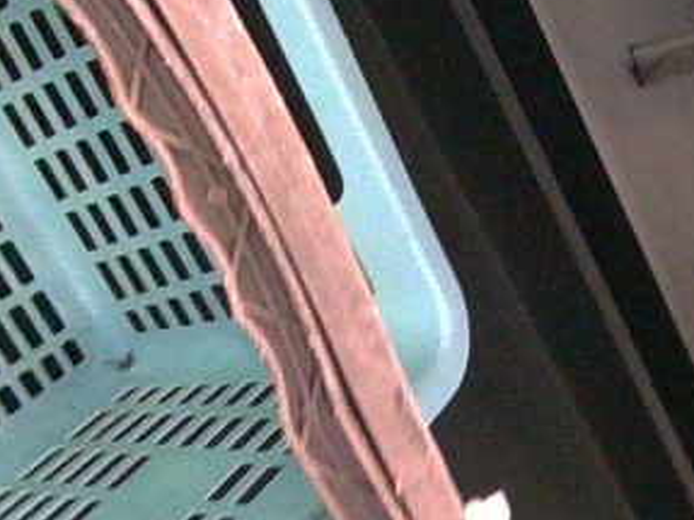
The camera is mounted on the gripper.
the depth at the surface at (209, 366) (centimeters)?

47.3 centimeters

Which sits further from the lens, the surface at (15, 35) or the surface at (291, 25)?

The surface at (15, 35)

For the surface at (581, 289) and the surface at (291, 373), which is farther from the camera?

The surface at (581, 289)

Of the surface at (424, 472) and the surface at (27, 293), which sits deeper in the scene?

The surface at (27, 293)

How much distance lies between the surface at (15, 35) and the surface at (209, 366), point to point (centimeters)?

16.9 centimeters

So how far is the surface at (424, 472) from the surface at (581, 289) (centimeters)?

62.7 centimeters

